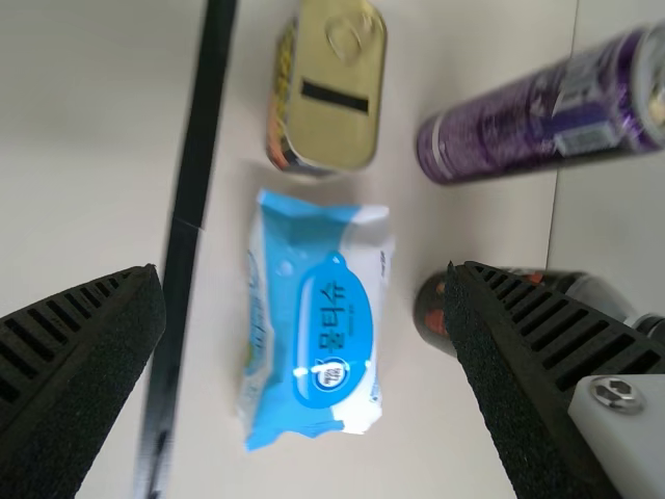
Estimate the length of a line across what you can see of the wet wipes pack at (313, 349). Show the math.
Physical size ≈ 13.4 cm
Opposite edges: (307, 436), (324, 206)
Apparent size = √((324 − 307)² + (436 − 206)²) = 231 px
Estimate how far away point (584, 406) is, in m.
0.060
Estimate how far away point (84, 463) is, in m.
0.075
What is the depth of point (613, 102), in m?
0.178
